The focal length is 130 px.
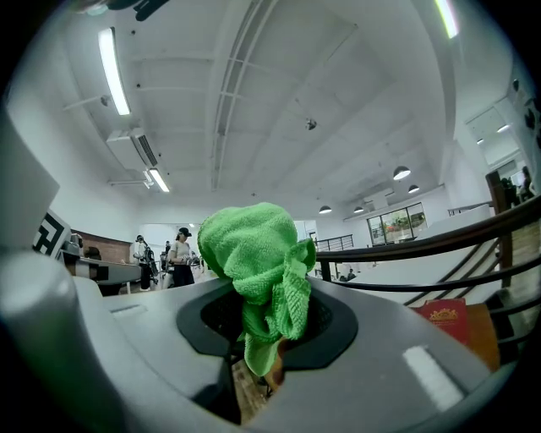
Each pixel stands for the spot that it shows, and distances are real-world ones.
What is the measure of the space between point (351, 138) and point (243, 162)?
3064 millimetres

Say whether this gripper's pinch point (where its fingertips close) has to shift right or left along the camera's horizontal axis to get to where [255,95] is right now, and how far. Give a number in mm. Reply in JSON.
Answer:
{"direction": "left", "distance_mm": 275}

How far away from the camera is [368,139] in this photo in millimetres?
2713

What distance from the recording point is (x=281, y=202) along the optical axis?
521.5 cm

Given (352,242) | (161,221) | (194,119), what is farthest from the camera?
(352,242)

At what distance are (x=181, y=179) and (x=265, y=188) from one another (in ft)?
9.861

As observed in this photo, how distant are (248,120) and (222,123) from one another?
51.8 cm

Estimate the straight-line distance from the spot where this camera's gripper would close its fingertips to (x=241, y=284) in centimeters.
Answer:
3.9

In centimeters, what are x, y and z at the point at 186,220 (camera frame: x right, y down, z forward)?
(-297.1, 31.2, 395.8)

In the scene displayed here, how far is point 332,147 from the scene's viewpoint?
3136 millimetres

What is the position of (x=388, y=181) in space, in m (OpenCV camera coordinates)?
(4.954, -1.272, 4.210)

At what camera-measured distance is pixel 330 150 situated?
3.235 m

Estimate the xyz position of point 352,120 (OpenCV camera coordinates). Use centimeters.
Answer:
(187.8, -212.3, 230.6)

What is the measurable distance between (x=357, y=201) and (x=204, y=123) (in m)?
6.853

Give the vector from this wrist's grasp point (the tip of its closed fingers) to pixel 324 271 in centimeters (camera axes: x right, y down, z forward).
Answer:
(41.1, 40.6, 77.9)

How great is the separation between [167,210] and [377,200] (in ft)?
27.868

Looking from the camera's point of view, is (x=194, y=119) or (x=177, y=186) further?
(x=177, y=186)

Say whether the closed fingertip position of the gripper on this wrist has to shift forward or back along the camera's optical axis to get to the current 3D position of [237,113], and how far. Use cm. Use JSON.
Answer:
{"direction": "forward", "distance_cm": 196.5}

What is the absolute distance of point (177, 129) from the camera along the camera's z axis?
197.4cm

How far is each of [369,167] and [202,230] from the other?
5.389 meters

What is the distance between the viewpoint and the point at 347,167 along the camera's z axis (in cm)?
392.9

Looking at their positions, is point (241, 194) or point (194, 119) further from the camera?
point (241, 194)

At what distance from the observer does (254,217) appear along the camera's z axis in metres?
0.094

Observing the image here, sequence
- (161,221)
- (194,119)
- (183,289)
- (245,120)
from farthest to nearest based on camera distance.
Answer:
(161,221) > (245,120) > (194,119) > (183,289)

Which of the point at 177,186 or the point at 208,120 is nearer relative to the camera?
the point at 208,120

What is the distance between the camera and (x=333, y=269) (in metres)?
5.371

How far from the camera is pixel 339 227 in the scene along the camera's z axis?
588.3cm
